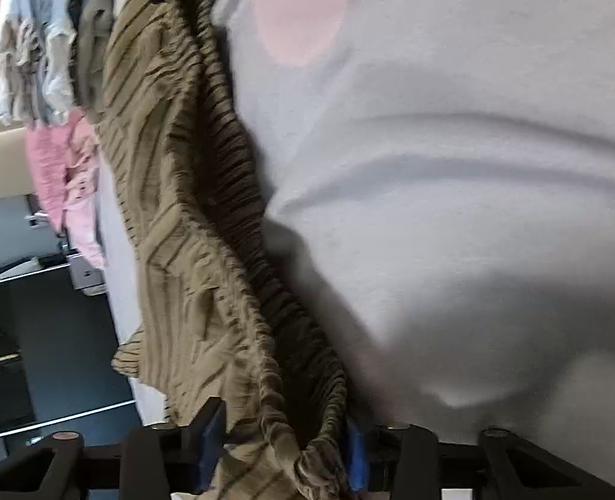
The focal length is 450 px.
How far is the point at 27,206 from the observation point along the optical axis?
1857mm

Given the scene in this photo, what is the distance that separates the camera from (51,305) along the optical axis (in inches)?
90.09

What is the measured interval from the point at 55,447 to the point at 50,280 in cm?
268.3

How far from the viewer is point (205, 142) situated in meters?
0.196

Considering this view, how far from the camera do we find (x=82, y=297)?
7.717 feet

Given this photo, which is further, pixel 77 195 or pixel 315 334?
pixel 77 195

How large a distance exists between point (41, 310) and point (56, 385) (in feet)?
1.465

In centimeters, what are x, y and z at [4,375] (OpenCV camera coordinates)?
(-170.9, 66.5, 205.6)

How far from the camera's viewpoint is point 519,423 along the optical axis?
0.100m

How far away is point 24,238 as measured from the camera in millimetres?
2071

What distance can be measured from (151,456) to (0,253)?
8.501 feet

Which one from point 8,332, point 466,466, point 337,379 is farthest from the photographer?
point 8,332

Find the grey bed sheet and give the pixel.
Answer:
(489,139)

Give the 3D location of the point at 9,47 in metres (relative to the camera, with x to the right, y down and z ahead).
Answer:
(-0.402, -0.298, 0.482)

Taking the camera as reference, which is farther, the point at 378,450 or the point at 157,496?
the point at 378,450

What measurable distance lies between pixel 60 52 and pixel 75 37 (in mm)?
30

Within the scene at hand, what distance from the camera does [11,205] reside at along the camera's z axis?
1.798 metres

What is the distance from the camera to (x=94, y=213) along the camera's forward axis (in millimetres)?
1197
